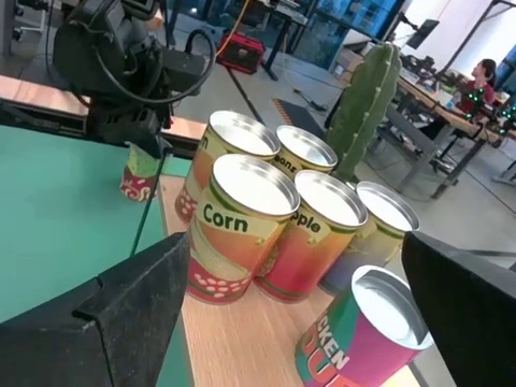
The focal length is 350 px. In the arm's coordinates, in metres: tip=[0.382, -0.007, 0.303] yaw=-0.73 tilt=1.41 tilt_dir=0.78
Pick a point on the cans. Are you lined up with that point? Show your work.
Cans: at (242, 215)
Where the gripper would land if lowered straight down: below the picture
Error right in the picture ≈ -0.006 m
Error up in the picture ≈ 0.104 m
Picture right, in the arm's axes = (cos(yaw), sin(yaw)) = (cos(-0.73), sin(-0.73)) = (0.745, -0.667)
Picture up, in the arm's axes = (-sin(yaw), cos(yaw)) = (0.667, 0.745)
Move = error right * picture right + error up * picture up = -0.006 * (0.745, -0.667) + 0.104 * (0.667, 0.745) = (0.065, 0.081) m
New position = tip + move = (0.382, -0.007) + (0.065, 0.081) = (0.447, 0.074) m
Length of the move = sqrt(0.065^2 + 0.081^2) = 0.104 m
Lined up (within 0.02 m)? 0.104 >= 0.02, so no
